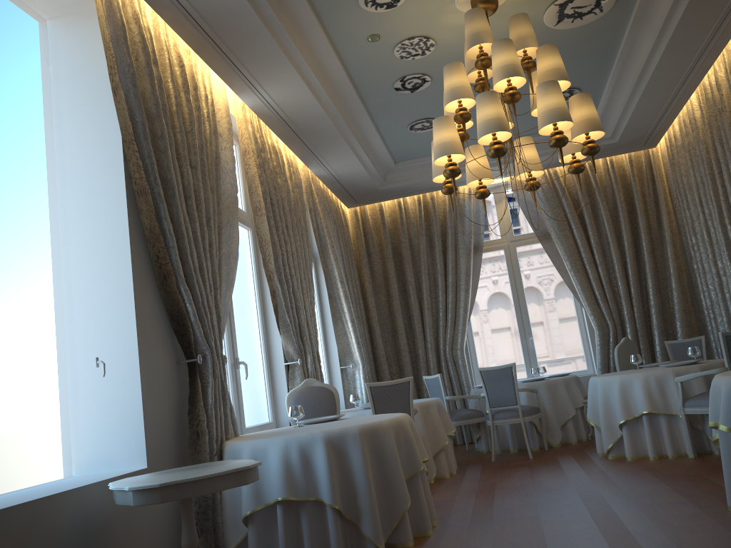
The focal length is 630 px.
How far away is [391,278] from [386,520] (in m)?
6.31

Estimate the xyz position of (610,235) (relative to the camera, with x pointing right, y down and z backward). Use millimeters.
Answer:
(3761, -597, -9710)

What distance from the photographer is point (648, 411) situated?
6104 millimetres

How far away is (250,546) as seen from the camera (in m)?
4.11

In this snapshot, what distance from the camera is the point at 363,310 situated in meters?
10.1

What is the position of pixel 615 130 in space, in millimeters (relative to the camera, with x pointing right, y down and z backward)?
(3534, -2032, -8943)

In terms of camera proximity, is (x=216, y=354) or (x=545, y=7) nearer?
(x=216, y=354)

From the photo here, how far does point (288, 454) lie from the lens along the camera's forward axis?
4.13 m

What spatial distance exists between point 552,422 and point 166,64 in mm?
6045

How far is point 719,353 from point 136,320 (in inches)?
311

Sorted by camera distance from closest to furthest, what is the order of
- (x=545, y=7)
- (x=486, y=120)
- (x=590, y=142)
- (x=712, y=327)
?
(x=486, y=120)
(x=590, y=142)
(x=545, y=7)
(x=712, y=327)

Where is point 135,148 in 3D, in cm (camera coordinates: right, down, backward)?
(-157, -86, -433)

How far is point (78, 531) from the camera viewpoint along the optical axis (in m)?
3.31

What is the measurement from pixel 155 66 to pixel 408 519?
3798 millimetres

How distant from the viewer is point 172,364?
455cm

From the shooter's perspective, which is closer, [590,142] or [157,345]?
[157,345]

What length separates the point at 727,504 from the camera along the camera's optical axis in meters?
4.12

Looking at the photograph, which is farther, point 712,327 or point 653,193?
point 653,193

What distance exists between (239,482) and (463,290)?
23.4ft

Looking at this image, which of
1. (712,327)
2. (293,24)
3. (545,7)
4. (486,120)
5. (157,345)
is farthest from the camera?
(712,327)

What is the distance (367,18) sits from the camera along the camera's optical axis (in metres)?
5.73

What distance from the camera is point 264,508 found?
13.8 feet

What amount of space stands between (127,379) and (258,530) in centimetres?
131
